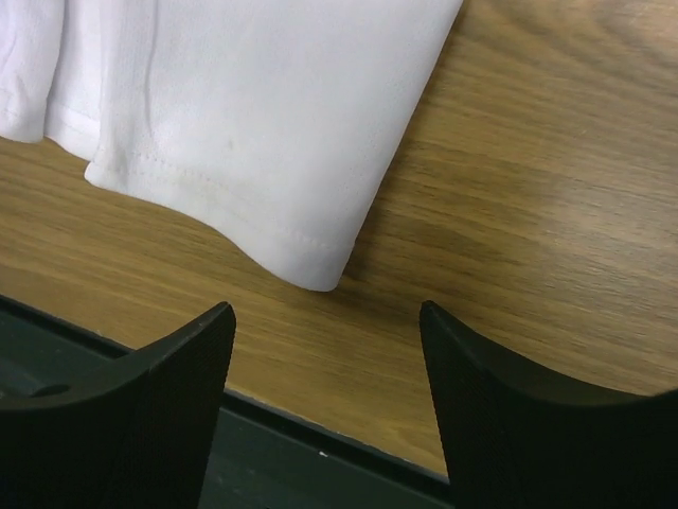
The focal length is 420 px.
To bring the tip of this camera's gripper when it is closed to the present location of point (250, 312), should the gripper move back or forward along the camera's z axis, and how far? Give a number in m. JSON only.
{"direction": "forward", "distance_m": 0.037}

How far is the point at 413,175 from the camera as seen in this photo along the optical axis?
5.44 inches

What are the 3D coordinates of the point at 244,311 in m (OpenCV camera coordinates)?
(-0.044, 0.024, 0.187)

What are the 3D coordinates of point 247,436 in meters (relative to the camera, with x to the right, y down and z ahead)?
(-0.050, 0.096, 0.220)

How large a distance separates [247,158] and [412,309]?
8.3 centimetres

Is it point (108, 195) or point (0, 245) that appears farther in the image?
point (0, 245)

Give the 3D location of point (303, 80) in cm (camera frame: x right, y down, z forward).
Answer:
(-1.3, -5.8, 13.5)

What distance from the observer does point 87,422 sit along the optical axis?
6.6 cm

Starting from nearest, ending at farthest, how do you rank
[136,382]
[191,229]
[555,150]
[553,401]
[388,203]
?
[553,401]
[136,382]
[555,150]
[388,203]
[191,229]

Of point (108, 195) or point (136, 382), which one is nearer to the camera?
point (136, 382)

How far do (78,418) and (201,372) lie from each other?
54 millimetres

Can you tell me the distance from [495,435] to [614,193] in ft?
0.28

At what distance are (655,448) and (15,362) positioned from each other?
1.101ft

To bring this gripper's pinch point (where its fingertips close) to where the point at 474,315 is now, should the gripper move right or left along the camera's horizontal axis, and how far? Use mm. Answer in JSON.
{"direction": "right", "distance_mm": 55}

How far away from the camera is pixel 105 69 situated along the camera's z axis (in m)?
0.16

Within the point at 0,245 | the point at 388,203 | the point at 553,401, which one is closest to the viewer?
the point at 553,401

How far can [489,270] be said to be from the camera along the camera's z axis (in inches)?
5.65

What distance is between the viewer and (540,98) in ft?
0.39

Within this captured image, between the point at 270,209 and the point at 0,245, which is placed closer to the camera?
the point at 270,209

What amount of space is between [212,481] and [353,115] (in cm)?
22.6

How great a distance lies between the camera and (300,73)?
135 mm

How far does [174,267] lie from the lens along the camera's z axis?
189 mm

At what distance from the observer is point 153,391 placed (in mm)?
88

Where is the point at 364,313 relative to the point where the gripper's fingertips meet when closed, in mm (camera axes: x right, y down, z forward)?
(15, 3, 18)

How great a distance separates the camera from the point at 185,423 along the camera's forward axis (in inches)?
4.13

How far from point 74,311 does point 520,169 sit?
0.760 ft

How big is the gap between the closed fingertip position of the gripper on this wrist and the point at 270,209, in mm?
42
